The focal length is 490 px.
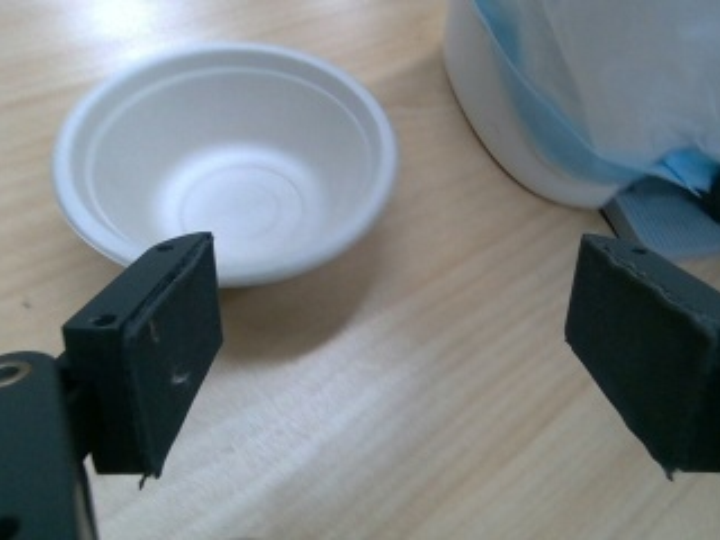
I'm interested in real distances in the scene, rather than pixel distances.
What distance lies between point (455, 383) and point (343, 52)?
22.3 cm

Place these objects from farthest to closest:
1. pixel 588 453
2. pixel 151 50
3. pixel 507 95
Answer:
pixel 151 50, pixel 507 95, pixel 588 453

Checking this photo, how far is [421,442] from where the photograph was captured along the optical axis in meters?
0.18

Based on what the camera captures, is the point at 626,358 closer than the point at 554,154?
Yes

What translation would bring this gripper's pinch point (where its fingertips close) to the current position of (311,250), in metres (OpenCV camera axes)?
(-0.027, -0.009, 0.056)

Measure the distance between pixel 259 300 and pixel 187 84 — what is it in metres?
0.11

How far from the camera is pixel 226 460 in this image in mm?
171

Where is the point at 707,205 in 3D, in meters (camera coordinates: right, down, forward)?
(0.171, -0.031, 0.236)

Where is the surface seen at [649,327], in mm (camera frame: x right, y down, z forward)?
(47, 9, 79)

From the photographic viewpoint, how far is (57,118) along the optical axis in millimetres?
255

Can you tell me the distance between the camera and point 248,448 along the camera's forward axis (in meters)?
0.17

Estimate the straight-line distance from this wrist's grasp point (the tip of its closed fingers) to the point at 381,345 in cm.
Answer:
9.4

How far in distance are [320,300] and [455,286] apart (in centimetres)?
6.1

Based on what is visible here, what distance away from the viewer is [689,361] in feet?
0.23

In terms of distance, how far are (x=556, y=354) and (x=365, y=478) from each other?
96 millimetres

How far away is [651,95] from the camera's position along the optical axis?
0.18 meters

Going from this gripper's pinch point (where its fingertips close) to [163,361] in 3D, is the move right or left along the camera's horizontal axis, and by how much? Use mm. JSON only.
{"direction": "left", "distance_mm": 43}

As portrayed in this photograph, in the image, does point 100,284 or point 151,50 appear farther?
point 151,50

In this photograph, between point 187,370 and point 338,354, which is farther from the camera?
point 338,354

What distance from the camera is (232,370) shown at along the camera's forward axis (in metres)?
0.19

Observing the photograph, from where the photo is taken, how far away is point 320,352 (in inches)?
7.75

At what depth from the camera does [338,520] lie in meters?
0.16

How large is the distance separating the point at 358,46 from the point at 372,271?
0.17 metres

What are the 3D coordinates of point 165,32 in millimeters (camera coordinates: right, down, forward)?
(-122, -148, 305)

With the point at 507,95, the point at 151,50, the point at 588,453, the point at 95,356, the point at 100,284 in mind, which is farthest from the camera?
the point at 151,50

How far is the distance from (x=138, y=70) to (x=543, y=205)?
20.3cm

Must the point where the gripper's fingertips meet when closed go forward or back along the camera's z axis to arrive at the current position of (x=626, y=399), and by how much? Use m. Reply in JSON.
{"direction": "back", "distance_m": 0.026}
